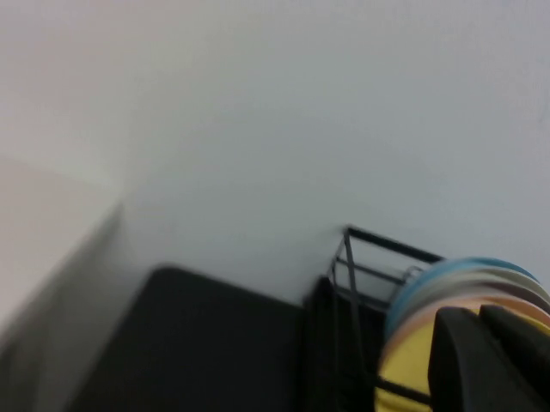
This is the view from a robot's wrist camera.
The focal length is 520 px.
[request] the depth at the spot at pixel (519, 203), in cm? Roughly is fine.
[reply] Approx. 68 centimeters.
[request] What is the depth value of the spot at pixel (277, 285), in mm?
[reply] Approx. 789 millimeters.
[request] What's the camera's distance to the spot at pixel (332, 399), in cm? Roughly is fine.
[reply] Approx. 55 centimeters.
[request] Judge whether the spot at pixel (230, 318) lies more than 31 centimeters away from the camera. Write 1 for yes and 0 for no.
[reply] 1
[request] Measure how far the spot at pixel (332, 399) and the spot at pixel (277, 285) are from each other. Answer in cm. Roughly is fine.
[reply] Approx. 26 centimeters.
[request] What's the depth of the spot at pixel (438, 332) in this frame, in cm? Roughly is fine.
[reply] Approx. 11 centimeters.
